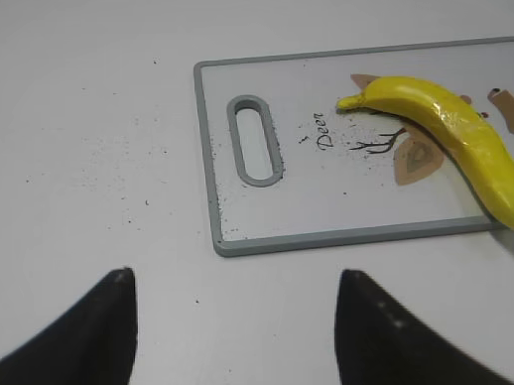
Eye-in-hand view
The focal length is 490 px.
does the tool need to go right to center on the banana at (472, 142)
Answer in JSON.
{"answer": true}

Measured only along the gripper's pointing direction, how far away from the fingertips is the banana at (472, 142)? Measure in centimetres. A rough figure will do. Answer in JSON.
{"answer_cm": 28}

